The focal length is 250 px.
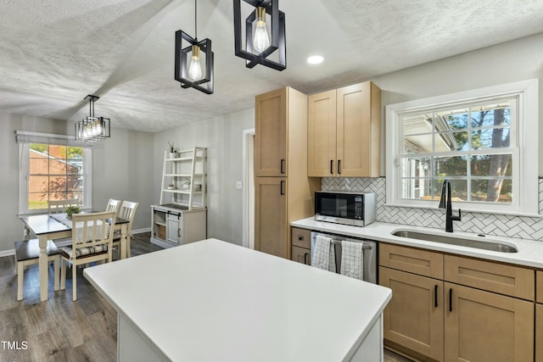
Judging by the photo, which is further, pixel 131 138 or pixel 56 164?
pixel 131 138

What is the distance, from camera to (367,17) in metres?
1.70

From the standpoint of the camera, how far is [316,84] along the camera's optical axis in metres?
2.91

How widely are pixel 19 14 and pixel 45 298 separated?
106 inches

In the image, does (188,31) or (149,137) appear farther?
(149,137)

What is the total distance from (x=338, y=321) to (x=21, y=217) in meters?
5.04

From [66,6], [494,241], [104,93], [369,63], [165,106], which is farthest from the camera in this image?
[165,106]

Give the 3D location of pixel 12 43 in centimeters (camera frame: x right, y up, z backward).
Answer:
(-204, 108, -200)

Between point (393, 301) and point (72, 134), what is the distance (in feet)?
18.9

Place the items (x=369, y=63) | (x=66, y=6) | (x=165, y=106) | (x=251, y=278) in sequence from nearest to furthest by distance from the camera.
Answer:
(x=251, y=278)
(x=66, y=6)
(x=369, y=63)
(x=165, y=106)

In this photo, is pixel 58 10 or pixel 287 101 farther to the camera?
pixel 287 101

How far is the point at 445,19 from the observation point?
1711 millimetres

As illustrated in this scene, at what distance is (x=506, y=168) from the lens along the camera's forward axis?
205 centimetres

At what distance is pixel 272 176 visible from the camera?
2.66m

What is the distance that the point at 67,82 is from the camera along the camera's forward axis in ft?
9.27

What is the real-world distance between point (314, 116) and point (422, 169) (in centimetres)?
121

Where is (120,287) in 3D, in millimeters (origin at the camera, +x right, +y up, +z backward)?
(-618, -438, -1043)

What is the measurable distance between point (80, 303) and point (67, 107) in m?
2.88

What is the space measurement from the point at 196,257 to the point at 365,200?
161 cm

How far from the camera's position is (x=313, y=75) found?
268cm

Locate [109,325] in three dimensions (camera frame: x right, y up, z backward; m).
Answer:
(-1.48, -1.32, -2.33)

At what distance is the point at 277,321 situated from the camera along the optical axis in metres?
0.80

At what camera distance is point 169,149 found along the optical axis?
5633 millimetres
